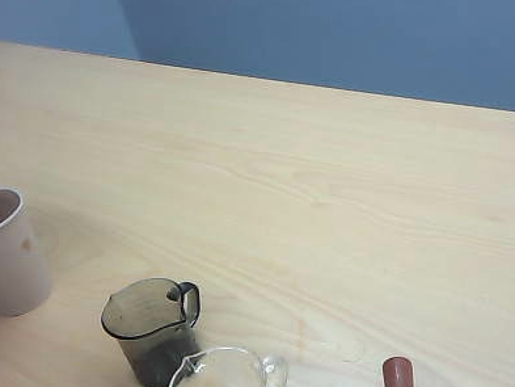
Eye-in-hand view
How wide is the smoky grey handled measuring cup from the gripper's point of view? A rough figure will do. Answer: 7 cm.
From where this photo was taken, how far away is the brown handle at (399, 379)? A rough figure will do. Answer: 36 cm.
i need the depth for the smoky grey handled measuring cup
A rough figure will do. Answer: 44 cm.
